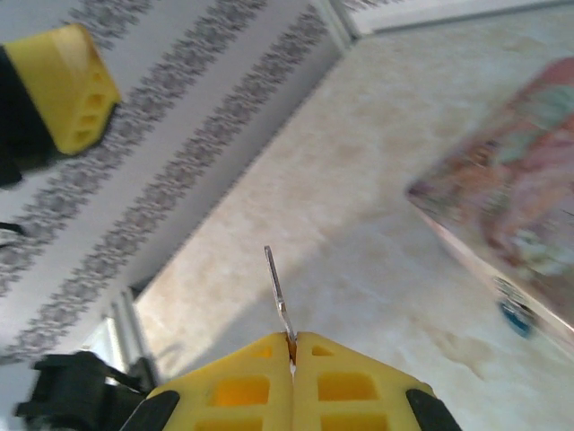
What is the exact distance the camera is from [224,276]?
550 mm

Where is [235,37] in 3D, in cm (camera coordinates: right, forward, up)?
(-10.2, 68.8, 35.7)

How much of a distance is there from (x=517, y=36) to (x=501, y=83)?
0.290 feet

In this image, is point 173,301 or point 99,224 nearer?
point 173,301

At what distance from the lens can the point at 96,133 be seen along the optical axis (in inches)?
7.27

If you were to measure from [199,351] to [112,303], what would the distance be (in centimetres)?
33.9

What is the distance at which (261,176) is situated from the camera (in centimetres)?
65.8

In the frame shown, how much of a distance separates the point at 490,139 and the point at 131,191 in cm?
60.8

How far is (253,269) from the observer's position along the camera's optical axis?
1.692ft

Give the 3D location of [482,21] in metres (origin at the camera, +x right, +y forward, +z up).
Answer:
(0.295, 0.528, 0.300)

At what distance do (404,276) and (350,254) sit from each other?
0.255 ft

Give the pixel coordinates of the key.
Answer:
(276, 283)

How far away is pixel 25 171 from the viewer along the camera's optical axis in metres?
0.191

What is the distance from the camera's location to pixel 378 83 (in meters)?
0.601

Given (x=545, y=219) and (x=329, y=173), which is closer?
(x=545, y=219)

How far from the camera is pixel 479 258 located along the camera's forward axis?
0.240 m

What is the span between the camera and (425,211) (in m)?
0.288

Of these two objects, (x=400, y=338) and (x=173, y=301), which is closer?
(x=400, y=338)
